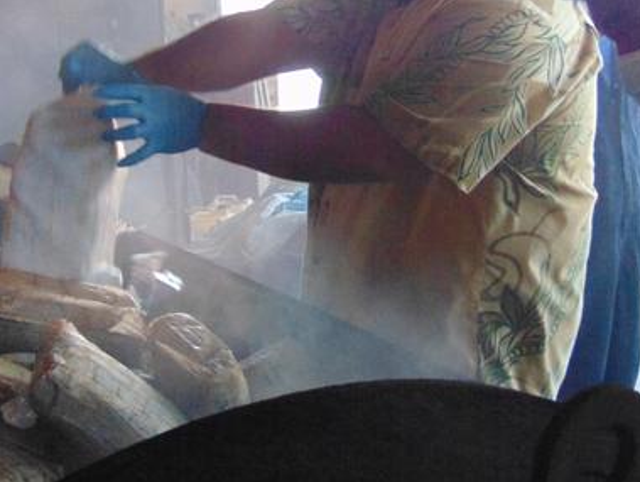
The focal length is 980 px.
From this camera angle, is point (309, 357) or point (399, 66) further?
point (399, 66)

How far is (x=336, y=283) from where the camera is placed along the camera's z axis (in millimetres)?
1909

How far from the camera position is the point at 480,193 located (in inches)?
67.9

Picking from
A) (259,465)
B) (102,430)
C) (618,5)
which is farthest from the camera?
(618,5)

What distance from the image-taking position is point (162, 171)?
5014mm

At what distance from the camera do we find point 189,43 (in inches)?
84.7

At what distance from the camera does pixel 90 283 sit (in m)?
1.61

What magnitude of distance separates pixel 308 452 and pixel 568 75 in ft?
3.90

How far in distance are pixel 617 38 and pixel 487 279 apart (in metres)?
0.47

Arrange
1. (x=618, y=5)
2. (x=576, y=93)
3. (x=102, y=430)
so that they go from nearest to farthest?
(x=102, y=430) < (x=618, y=5) < (x=576, y=93)

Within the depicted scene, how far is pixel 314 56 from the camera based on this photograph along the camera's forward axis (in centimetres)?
210

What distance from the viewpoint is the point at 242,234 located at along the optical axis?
4.77m

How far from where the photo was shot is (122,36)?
495 centimetres

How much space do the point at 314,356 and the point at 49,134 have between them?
0.57 metres

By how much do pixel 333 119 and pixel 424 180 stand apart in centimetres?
24

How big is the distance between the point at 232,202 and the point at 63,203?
5.67m

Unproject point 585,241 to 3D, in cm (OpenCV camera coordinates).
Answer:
(51, 0, 186)

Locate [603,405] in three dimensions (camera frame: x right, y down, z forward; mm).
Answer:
(161, 93, 561)

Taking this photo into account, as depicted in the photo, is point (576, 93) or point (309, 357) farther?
point (576, 93)

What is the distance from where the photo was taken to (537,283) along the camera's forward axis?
5.78 ft

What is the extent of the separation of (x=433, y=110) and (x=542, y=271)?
0.40 meters

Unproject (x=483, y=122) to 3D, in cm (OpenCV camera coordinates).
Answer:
(26, -19, 157)

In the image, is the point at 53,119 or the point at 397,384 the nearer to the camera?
the point at 397,384
